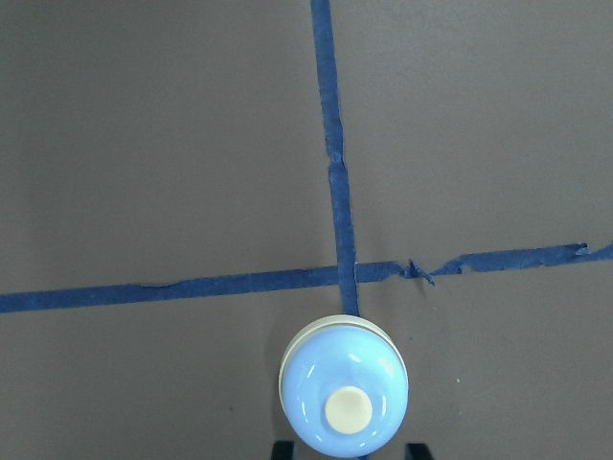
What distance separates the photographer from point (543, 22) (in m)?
0.23

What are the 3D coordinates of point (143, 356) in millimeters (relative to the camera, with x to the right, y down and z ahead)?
(-87, 67, 234)

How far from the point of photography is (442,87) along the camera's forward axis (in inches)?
9.18

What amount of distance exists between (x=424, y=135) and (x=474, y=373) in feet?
0.42

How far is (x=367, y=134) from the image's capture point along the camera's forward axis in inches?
9.19

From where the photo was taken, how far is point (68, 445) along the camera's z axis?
0.23 m

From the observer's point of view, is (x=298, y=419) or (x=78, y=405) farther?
(x=78, y=405)

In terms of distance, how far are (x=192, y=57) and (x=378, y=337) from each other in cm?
17.3

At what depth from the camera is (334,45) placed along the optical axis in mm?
234

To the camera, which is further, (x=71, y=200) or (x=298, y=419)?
(x=71, y=200)

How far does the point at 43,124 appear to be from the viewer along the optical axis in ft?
0.77

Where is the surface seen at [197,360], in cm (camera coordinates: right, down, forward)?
(-5.8, 7.0, 23.4)

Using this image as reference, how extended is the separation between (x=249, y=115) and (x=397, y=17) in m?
0.09

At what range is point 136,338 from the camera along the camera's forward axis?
234mm

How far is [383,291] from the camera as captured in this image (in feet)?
0.76

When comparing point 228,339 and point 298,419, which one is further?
point 228,339

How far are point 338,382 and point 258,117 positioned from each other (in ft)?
0.45

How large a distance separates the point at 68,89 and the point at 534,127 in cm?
24.8

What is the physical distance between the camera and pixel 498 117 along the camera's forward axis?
0.23 m

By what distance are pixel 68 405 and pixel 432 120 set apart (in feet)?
0.80

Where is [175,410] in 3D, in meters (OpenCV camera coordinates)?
(-0.070, 0.096, 0.234)
